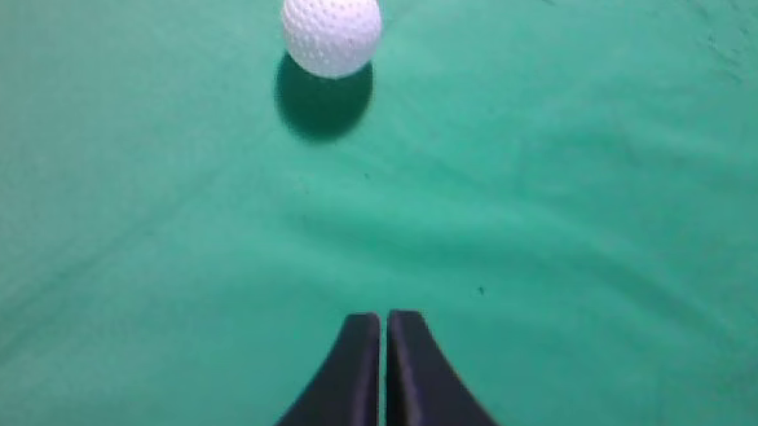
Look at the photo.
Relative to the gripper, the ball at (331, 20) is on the left.
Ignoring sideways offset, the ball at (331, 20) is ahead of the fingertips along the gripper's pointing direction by 13.9 cm.
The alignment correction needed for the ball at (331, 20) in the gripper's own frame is 1.9 cm left and 4.8 cm up.
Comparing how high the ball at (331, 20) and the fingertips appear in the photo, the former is higher.
